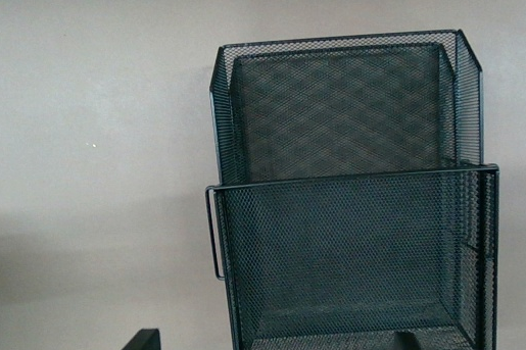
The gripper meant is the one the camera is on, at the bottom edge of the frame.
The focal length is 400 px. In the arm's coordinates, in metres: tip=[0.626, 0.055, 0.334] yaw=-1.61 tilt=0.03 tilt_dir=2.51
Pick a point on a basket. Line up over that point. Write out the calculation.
Basket: at (345, 207)
Spot straight below the gripper: (299, 208)
Gap right in the picture ≈ 0.057 m
Gap up in the picture ≈ 0.000 m
Picture right, in the arm's axes = (cos(yaw), sin(yaw)) = (cos(-1.61), sin(-1.61)) = (-0.039, -0.999)
Picture up, in the arm's axes = (-sin(yaw), cos(yaw)) = (0.999, -0.039)
Move = gap right × picture right + gap up × picture up = 0.057 × (-0.039, -0.999) + 0.000 × (0.999, -0.039) = (-0.002, -0.057) m
Goal = tip + move = (0.626, 0.055) + (-0.002, -0.057) = (0.624, -0.002) m
Length of the move = √((-0.002)² + (-0.057)²) = 0.057 m
Already lined up (within 0.02 m)? 0.057 ≥ 0.02, so no
